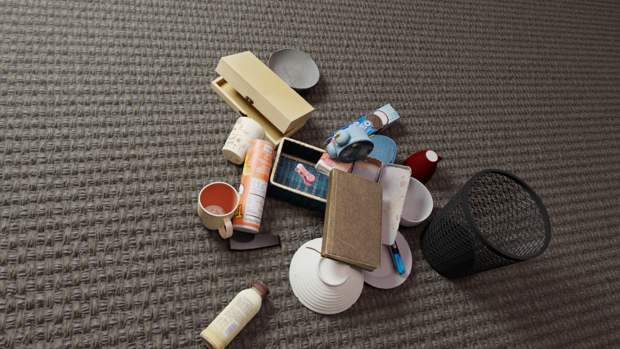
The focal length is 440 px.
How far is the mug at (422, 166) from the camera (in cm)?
124.4
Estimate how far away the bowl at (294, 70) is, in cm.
127.1
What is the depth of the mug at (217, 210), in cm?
98.0
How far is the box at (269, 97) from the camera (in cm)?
118.7
